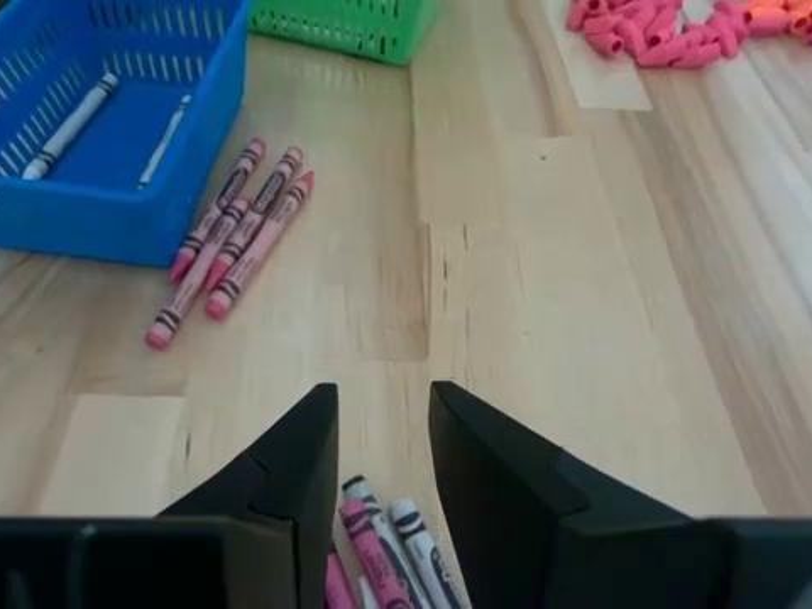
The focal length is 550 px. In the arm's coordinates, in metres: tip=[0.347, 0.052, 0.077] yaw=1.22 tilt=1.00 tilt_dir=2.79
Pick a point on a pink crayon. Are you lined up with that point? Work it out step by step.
Pink crayon: pixel (237, 278)
Where the gripper would land, going straight down: (372, 518)
Error right in the image ≈ -0.052 m
Error up in the image ≈ 0.096 m
Image right, in the arm's axes = (cos(yaw), sin(yaw)) = (cos(1.22), sin(1.22)) = (0.344, 0.939)
Image up, in the arm's axes = (-sin(yaw), cos(yaw)) = (-0.939, 0.344)
Move = error right × image right + error up × image up = -0.052 × (0.344, 0.939) + 0.096 × (-0.939, 0.344) = (-0.108, -0.016) m
Goal = tip + move = (0.347, 0.052) + (-0.108, -0.016) = (0.239, 0.036) m
Distance to move = √((-0.108)² + (-0.016)²) = 0.109 m
Lined up (within 0.02 m)? 0.109 ≥ 0.02, so no
